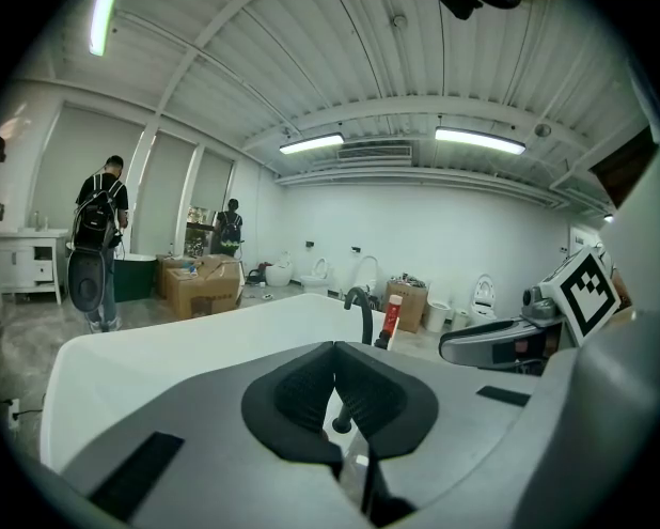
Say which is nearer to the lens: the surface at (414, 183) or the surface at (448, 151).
The surface at (448, 151)

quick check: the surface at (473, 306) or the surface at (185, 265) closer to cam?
The surface at (185, 265)

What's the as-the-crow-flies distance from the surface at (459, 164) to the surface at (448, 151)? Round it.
0.6 metres

